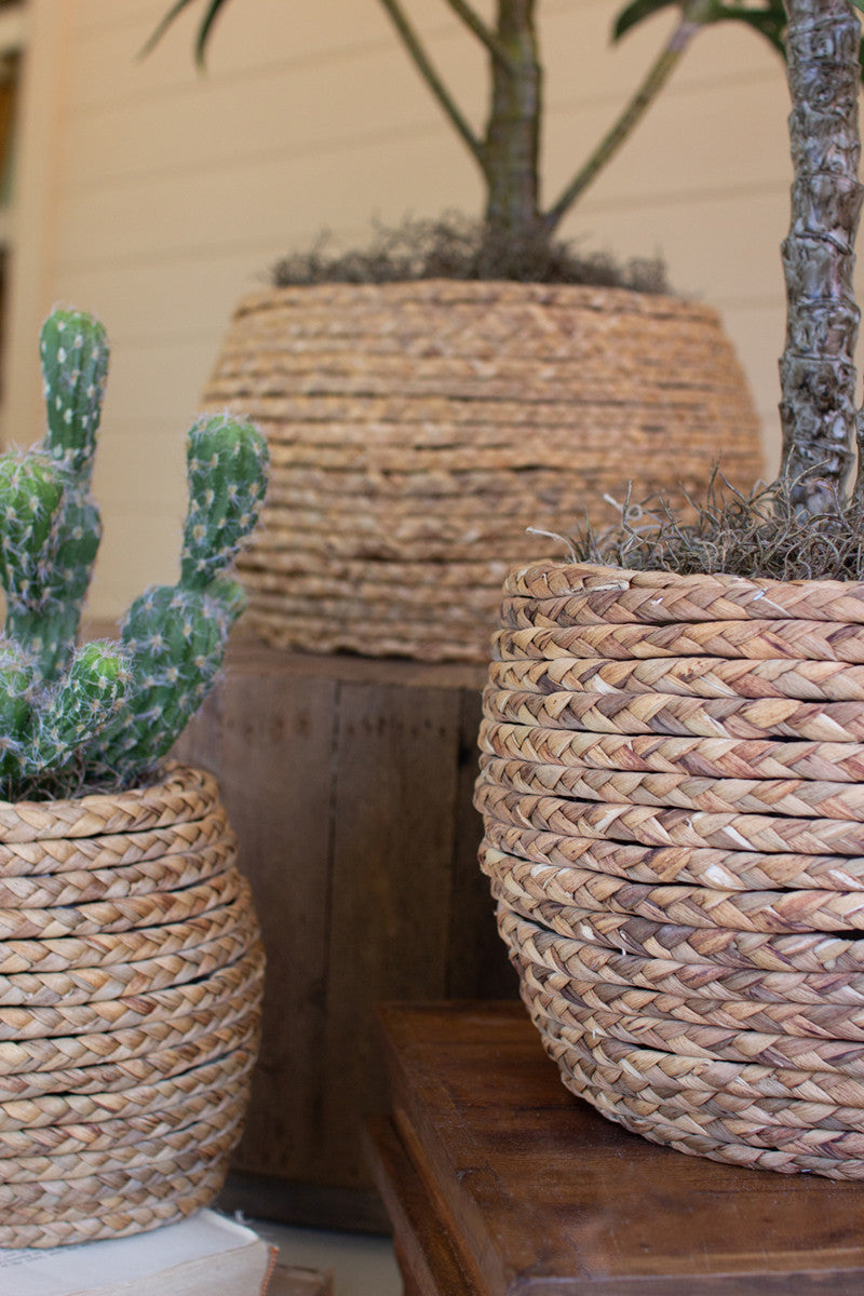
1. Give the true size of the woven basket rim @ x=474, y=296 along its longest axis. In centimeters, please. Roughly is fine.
~34 centimeters.
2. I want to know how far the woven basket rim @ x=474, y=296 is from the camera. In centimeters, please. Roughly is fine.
~140 centimeters.
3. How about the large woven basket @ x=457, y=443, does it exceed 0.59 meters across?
Nope.
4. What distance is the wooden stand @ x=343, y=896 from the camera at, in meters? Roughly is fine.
~1.38 meters.
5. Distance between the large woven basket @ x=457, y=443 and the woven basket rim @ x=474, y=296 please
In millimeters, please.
~107 millimeters.
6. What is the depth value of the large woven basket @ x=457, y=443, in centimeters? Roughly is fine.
~139 centimeters.
